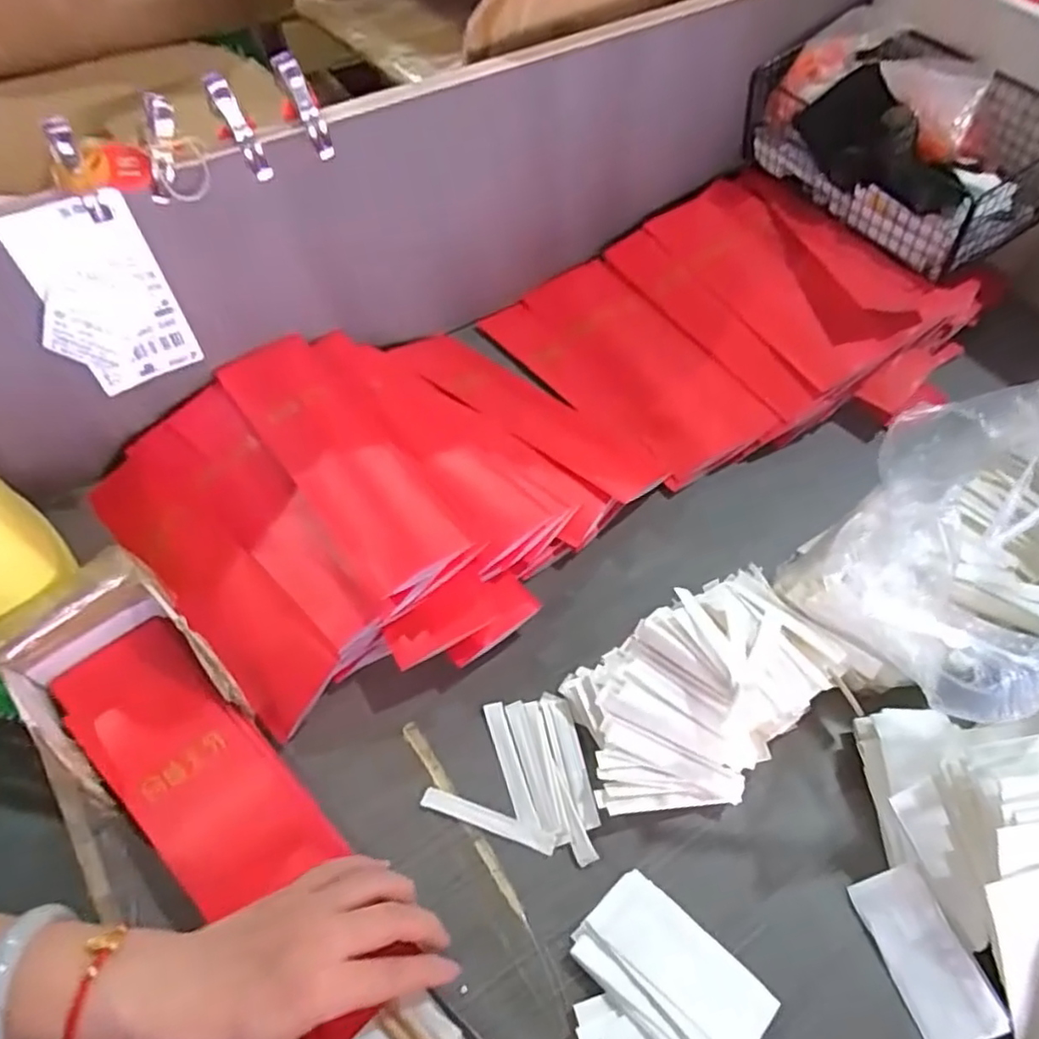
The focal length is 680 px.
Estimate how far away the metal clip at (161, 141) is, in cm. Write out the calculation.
Endpoints: (157, 94), (165, 203)
Real size ≈ 7.1 cm
Size in pixels = √((165 - 157)² + (203 - 94)²) = 109 px
Depth = focal length · real size / size in pixels = 680 · 7.1 / 109 = 44.3 cm
